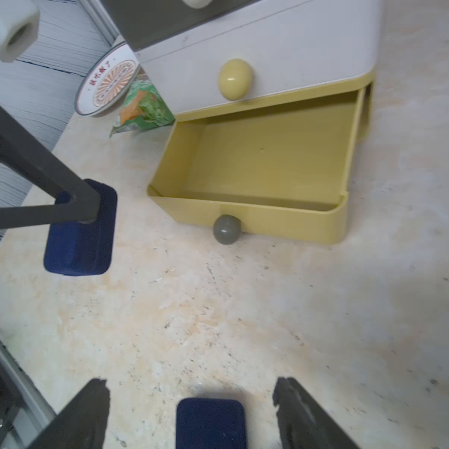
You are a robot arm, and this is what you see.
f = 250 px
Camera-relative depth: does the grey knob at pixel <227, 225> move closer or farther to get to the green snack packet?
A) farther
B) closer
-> A
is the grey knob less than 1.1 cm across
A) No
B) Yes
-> A
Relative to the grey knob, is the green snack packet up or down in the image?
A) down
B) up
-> B
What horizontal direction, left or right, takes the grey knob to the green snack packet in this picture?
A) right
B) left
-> B
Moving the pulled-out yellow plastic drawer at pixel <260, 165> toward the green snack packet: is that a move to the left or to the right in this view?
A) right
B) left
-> B
